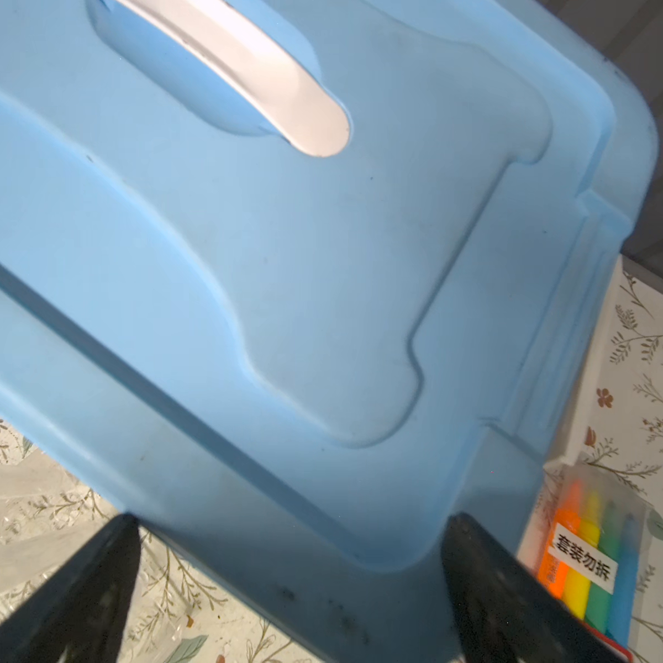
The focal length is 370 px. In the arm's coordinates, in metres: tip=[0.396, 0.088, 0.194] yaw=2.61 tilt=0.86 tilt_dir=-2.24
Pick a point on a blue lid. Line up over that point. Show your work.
Blue lid: at (241, 288)
Spot straight below the gripper: (288, 534)
Offset right in the image ≈ -0.014 m
Offset up in the image ≈ 0.060 m
Image right, in the arm's axes = (cos(yaw), sin(yaw)) = (cos(2.61), sin(2.61)) = (-0.862, 0.507)
Image up, in the arm's axes = (-sin(yaw), cos(yaw)) = (-0.507, -0.862)
Move = offset right · image right + offset up · image up = -0.014 · (-0.862, 0.507) + 0.060 · (-0.507, -0.862) = (-0.018, -0.059) m
Target = tip + move = (0.396, 0.088) + (-0.018, -0.059) = (0.378, 0.029) m
Distance to move = √((-0.018)² + (-0.059)²) = 0.062 m
Lined up already (within 0.02 m)? 0.062 ≥ 0.02, so no
